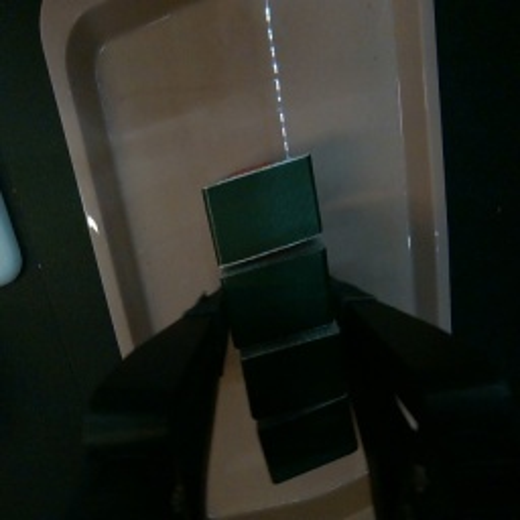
the tray at pixel (151,122) vs the sushi roll at pixel (265,214) farther: The tray
the sushi roll at pixel (265,214) span: 0.037m
